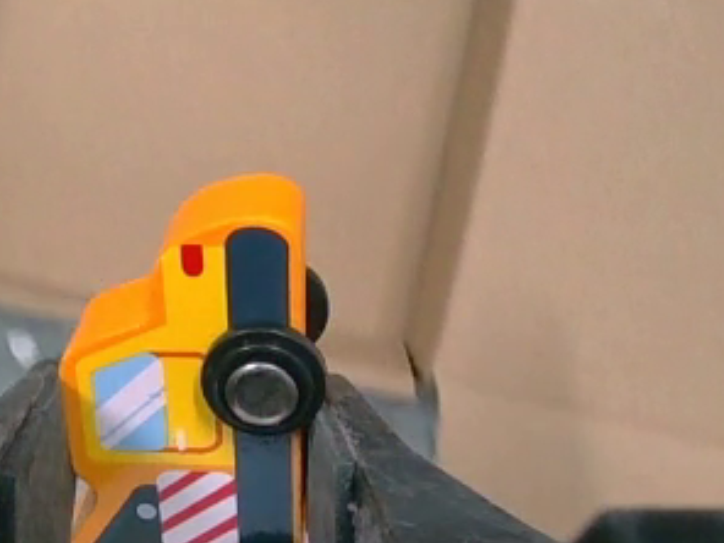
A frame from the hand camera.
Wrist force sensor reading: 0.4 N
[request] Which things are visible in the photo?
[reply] A toy vehicle, gripper jaws and cardboard.
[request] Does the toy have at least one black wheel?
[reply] Yes, it does.
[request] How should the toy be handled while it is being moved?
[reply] It should be held firmly but gently by its body so that it does not slip or get scratched.
[request] Is the point at (512,465) more than 450 mm from where the picture was taken? (Y/N)
[reply] N.
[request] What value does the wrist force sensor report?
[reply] The wrist force sensor reports 0.4 N.
